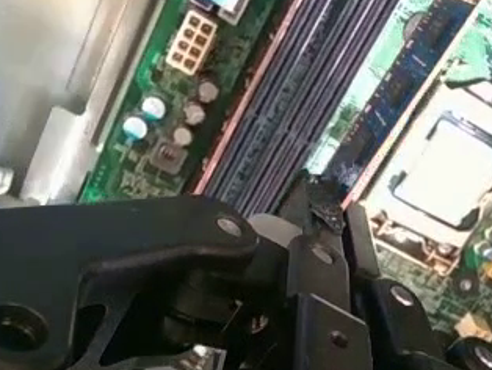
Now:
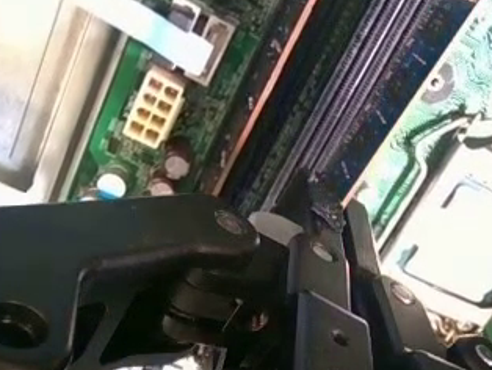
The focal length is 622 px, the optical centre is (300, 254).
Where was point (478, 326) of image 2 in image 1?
[456, 249]
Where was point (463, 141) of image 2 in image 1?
[443, 82]
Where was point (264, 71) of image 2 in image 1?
[281, 15]
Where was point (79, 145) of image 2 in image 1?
[126, 77]
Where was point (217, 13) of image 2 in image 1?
out of view
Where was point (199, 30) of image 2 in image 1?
out of view
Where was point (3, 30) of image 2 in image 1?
out of view
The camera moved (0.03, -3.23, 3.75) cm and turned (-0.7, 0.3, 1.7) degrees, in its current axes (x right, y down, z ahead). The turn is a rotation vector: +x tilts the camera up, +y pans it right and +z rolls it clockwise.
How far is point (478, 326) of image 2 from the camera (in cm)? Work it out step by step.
Same point in image 1: (456, 249)
Lens distortion: small
Corrected for the turn = (456, 249) rotated by (0.7, -0.3, -1.7) degrees = (452, 237)
Shift in y = 237 - 326 = -89 px
Pixels from centre = 237 - 254 = -17 px
Depth = (focal length * move down - pixels from centre * move ahead) / shift = (622 * (-3.23) - (-17) * 3.75) / (-89) = (-2009.06 - (-63.75)) / (-89) = -1945.31 / (-89) = 21.9 cm
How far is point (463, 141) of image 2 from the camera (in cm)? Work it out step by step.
Same point in image 1: (443, 82)
Lens distortion: small
Corrected for the turn = (443, 82) rotated by (0.7, -0.3, -1.7) degrees = (435, 70)
Shift in y = 70 - 141 = -71 px
Pixels from centre = 70 - 254 = -184 px
Depth = (focal length * move down - pixels from centre * move ahead) / shift = (622 * (-3.23) - (-184) * 3.75) / (-71) = (-2009.06 - (-690)) / (-71) = -1319.06 / (-71) = 18.6 cm
